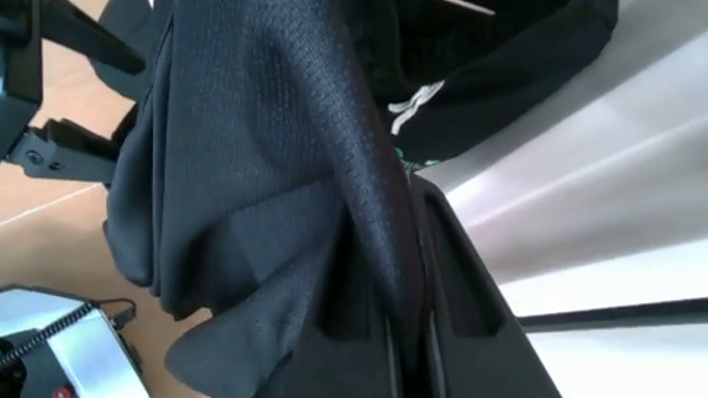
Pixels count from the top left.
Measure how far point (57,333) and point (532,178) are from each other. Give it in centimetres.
I'd say 85.6 centimetres.

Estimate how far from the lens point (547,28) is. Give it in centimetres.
Looks like 44.3 centimetres.

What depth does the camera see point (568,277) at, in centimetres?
It's 71.0 centimetres away.

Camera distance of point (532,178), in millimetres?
It's 683 millimetres away.

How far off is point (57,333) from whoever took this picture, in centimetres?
83.4 centimetres from the camera.

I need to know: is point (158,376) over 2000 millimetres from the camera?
nope

